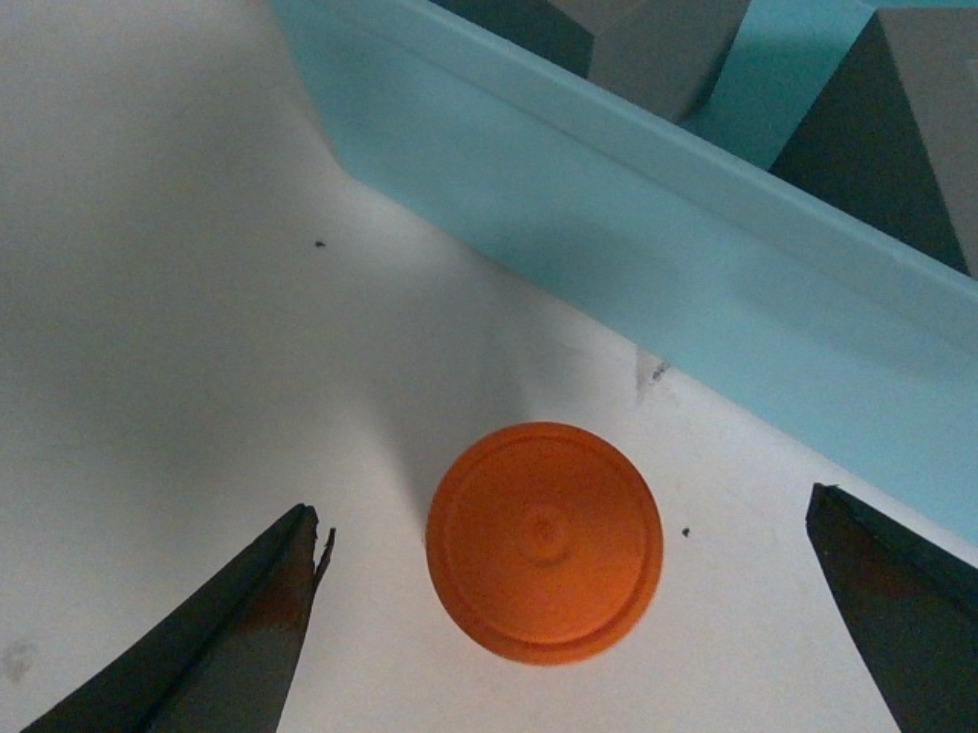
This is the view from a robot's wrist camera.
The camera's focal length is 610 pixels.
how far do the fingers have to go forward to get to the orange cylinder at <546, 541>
Estimated 0.4 inches.
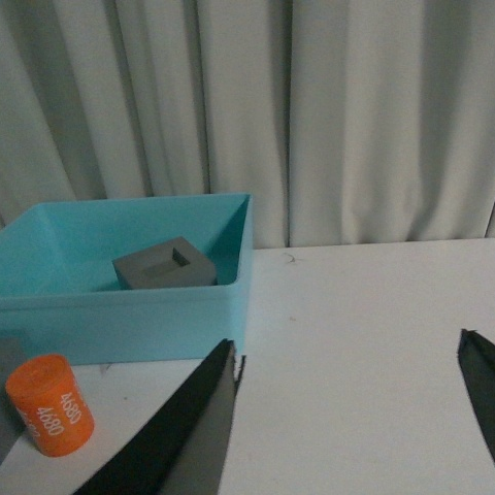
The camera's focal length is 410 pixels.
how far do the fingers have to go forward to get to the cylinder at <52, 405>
Estimated 5.8 inches.
